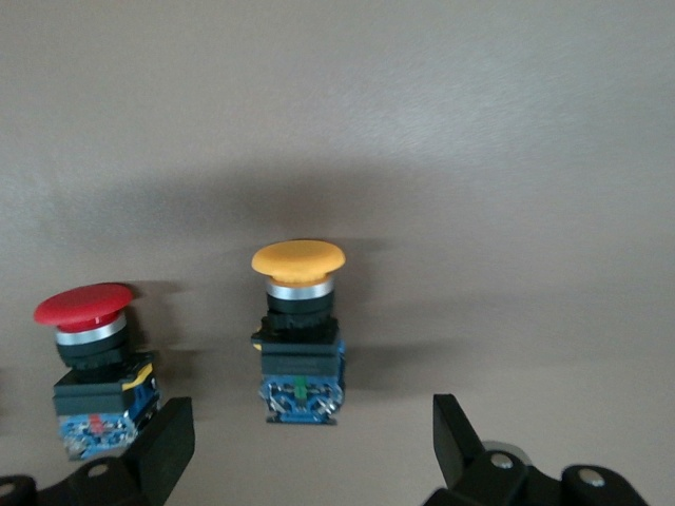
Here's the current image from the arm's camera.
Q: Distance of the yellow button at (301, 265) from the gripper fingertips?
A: From the end effector fingertips to the yellow button at (301, 265) it is 56 mm.
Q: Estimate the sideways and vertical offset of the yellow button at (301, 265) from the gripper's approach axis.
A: Aligning the claw with the yellow button at (301, 265) in gripper coordinates takes 5 mm left and 55 mm up.
